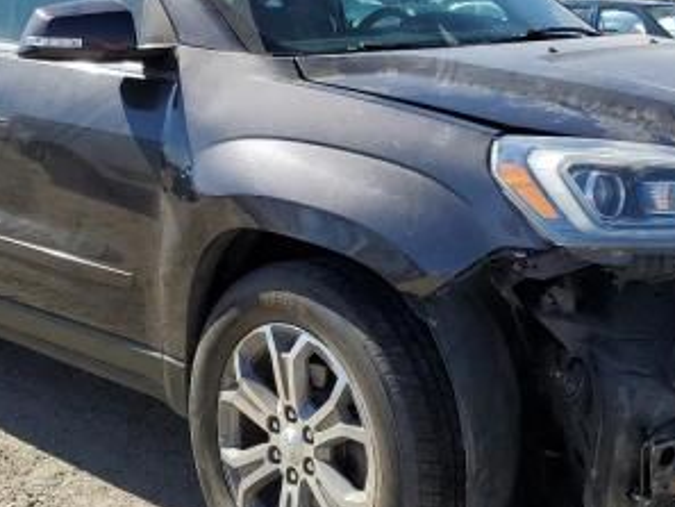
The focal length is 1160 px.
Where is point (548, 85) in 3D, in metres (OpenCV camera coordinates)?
(0.50, -0.40, 2.74)

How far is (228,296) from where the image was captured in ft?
9.59

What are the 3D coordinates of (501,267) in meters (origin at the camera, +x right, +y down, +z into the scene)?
(0.35, 0.03, 2.48)

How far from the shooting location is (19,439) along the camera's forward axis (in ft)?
13.2

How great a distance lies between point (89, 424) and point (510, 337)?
1985 millimetres

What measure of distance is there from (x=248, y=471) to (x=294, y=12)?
127cm

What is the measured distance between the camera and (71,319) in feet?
11.2

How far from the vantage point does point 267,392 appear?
2.90 meters

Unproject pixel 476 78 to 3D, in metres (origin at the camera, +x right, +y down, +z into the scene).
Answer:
(0.34, -0.43, 2.81)

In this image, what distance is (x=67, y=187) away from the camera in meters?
3.29

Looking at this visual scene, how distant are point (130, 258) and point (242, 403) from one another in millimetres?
536

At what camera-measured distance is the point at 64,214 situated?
3.31 metres

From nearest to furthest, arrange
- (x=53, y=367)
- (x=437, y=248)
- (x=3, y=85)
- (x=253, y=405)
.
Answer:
1. (x=437, y=248)
2. (x=253, y=405)
3. (x=3, y=85)
4. (x=53, y=367)

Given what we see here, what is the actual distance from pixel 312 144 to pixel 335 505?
851 millimetres

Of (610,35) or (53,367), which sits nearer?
(610,35)

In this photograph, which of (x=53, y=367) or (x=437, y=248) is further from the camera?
(x=53, y=367)

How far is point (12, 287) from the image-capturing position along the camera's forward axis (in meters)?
3.59

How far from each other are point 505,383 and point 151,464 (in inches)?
64.6

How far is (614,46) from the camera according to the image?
3.41 metres

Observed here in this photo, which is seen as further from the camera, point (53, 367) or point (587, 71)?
point (53, 367)

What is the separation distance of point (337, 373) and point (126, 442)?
1.52 metres

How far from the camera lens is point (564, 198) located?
7.73 ft

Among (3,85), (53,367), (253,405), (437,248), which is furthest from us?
(53,367)
